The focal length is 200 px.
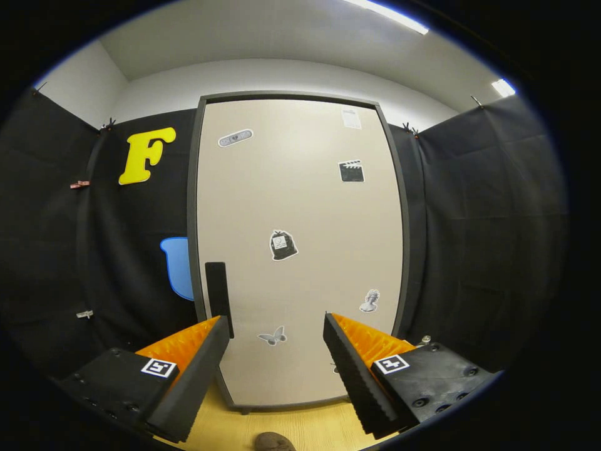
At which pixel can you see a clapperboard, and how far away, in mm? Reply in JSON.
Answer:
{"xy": [351, 171], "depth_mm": 347}

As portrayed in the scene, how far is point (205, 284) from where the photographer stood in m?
0.290

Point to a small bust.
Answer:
(369, 301)

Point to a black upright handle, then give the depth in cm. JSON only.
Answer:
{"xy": [218, 297], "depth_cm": 29.0}

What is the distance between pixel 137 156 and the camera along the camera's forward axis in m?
0.634

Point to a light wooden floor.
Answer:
[301,426]

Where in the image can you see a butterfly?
(273, 336)

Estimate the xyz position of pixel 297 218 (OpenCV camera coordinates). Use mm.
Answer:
(-4, -12, 323)

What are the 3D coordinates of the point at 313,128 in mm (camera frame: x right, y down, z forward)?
(30, -207, 342)

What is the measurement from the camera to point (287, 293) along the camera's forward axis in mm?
310

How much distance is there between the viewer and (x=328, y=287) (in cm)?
32.3

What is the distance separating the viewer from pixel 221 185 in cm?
31.0

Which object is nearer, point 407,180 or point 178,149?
point 178,149

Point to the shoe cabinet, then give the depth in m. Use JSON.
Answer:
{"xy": [301, 250], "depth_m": 0.320}

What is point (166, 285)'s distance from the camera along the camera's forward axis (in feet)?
2.139

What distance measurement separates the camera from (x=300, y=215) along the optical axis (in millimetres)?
325

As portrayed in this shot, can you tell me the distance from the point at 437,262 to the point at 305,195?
1002 mm

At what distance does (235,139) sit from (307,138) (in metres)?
0.126

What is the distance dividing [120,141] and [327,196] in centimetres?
100.7

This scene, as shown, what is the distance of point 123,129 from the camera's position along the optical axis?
60.6 centimetres

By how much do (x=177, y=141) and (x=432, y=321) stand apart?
5.448ft

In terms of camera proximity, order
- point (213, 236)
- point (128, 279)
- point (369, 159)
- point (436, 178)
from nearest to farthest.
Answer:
point (213, 236), point (369, 159), point (128, 279), point (436, 178)

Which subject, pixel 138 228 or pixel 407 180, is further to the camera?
pixel 407 180
